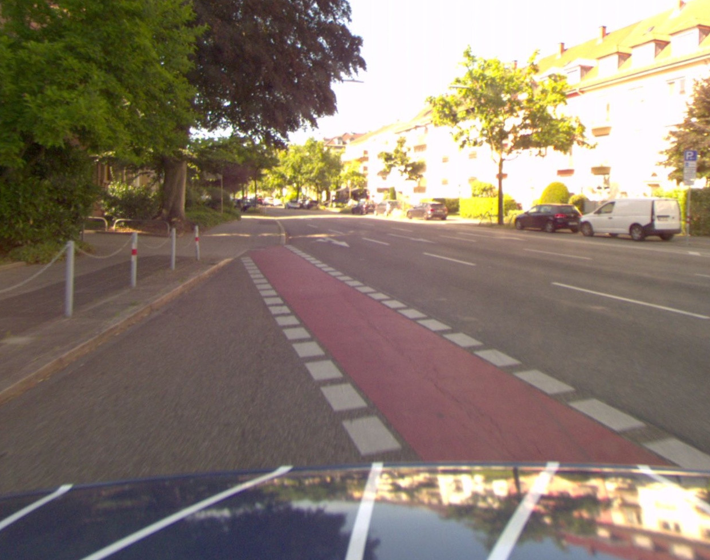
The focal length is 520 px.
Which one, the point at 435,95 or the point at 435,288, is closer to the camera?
the point at 435,288

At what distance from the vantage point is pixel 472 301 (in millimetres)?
8436

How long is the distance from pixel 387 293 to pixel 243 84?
33.2 ft

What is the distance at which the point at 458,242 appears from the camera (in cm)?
1877

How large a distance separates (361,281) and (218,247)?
815cm

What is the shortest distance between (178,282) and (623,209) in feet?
60.7

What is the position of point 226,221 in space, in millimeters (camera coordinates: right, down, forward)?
(-7214, -3445, 29811)

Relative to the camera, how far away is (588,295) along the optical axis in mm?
8714

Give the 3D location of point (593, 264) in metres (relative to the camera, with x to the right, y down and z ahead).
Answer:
(5.95, -0.41, 12.66)

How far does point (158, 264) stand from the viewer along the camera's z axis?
12.5 metres

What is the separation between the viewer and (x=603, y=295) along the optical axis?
28.8 feet

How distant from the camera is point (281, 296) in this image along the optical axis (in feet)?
30.2

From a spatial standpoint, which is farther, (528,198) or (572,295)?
(528,198)

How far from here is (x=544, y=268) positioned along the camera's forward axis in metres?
12.0

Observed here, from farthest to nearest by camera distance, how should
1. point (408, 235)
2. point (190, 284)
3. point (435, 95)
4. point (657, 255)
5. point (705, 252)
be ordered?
point (435, 95)
point (408, 235)
point (705, 252)
point (657, 255)
point (190, 284)

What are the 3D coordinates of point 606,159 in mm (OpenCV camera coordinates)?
(18603, -8836, 36402)

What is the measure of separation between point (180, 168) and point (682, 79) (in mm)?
32833

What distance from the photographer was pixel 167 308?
8.38 metres

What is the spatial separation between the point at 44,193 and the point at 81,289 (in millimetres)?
3309

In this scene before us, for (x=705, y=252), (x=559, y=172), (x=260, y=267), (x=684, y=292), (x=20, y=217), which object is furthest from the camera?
(x=559, y=172)

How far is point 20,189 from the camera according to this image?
1075cm

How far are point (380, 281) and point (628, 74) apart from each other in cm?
3280
